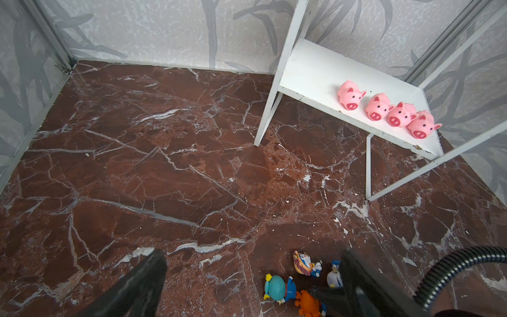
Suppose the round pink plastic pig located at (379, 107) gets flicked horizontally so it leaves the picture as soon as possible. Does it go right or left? Right.
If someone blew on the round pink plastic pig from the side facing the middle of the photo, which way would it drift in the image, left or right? Right.
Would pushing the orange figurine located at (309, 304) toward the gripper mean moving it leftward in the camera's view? Yes.
